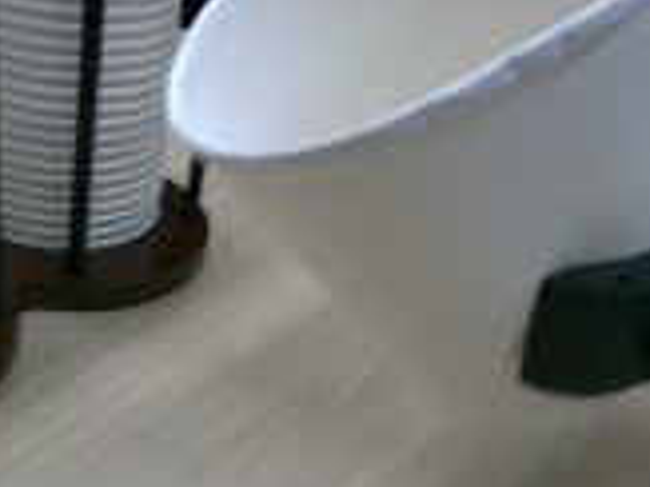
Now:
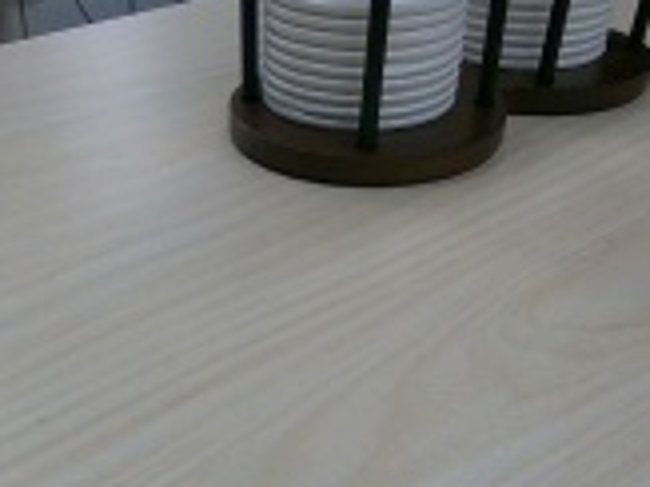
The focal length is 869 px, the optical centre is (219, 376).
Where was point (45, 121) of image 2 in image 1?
out of view
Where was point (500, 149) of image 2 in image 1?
[9, 374]
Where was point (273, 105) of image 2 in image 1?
out of view
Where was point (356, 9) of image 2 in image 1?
out of view
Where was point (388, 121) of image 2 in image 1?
out of view
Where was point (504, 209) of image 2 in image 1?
out of view
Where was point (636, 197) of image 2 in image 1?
[153, 454]
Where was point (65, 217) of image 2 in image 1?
out of view
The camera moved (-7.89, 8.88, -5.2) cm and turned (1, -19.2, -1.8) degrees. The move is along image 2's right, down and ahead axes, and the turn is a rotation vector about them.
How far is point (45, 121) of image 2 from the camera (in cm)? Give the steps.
In image 1: out of view, so can't triangulate
Depth ≈ 35.9 cm
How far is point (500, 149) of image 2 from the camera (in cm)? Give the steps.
In image 1: (9, 374)
Lens distortion: small
Corrected for the turn = (9, 374) rotated by (-1, 19.2, 1.8) degrees = (304, 387)
Parallax in y = 387 - 149 = 238 px
Pixels from centre = 387 - 376 = 11 px
Depth = (focal length × move down - pixels from centre × move ahead) / parallax = (869 × 8.88 - 11 × (-5.2)) / 238 = (7716.72 - (-57.2)) / 238 = 7773.92 / 238 = 32.7 cm
